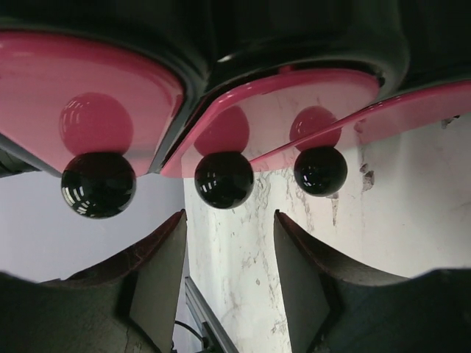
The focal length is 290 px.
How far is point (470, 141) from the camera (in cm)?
12.4
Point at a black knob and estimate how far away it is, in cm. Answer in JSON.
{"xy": [98, 180], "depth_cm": 11.8}
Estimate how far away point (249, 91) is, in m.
0.073
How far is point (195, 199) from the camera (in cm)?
62.2
